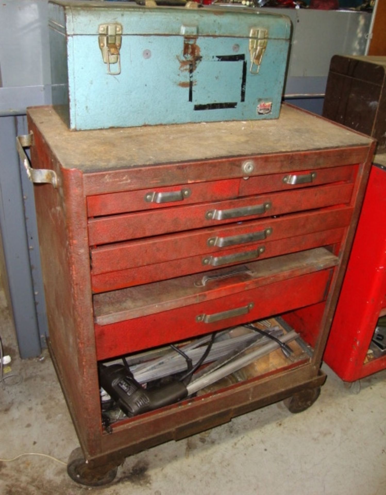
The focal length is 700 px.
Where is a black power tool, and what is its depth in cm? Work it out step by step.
Location: (136, 392)
Edges: (100, 381), (184, 398)
Size in pixels = √((184 − 100)² + (398 − 381)²) = 86 px
True size ≈ 20.6 cm
Distance from the camera = focal length × true size / size in pixels = 700 × 20.6 / 86 = 167.7 cm
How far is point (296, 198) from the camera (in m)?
1.51
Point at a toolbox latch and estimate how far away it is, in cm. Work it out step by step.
Location: (111, 45)
Edges: (109, 24), (113, 75)
Size in pixels = √((113 − 109)² + (75 − 24)²) = 51 px
True size ≈ 10.3 cm
Distance from the camera = focal length × true size / size in pixels = 700 × 10.3 / 51 = 141.4 cm
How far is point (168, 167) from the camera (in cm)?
133.3
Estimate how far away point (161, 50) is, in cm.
145.4
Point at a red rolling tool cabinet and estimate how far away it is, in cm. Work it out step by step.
Location: (185, 257)
Edges: (57, 370), (339, 126)
Size in pixels = √((339 − 57)² + (370 − 126)²) = 373 px
True size ≈ 79.6 cm
Distance from the camera = focal length × true size / size in pixels = 700 × 79.6 / 373 = 149.4 cm
